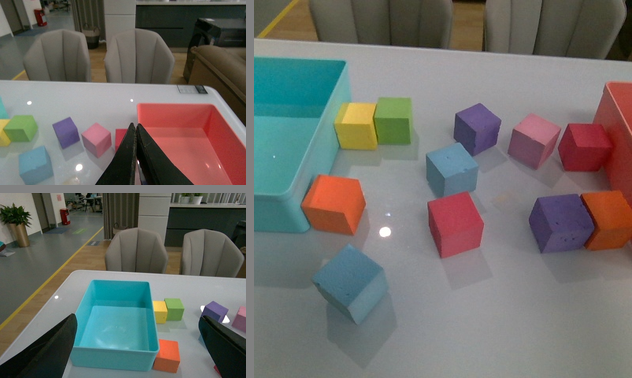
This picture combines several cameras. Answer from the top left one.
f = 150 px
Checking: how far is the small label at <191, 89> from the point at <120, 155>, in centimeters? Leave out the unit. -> 75.5
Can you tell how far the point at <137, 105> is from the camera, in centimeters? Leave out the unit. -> 46.7
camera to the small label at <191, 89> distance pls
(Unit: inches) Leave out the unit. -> 29.3
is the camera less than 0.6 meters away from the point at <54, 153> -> yes
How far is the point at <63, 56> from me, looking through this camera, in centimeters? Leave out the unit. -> 104.6
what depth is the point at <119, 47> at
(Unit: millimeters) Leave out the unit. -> 969
